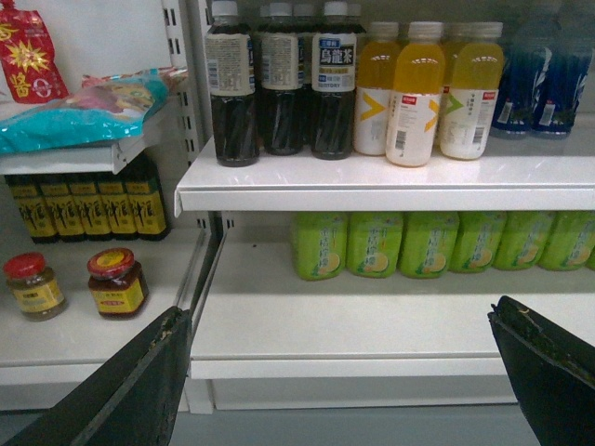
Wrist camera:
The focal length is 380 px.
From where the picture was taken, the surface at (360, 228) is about sixty-eight centimetres away.
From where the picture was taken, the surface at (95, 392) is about seven centimetres away.
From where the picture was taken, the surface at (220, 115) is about fifty-one centimetres away.
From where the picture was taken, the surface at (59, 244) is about eighty-four centimetres away.
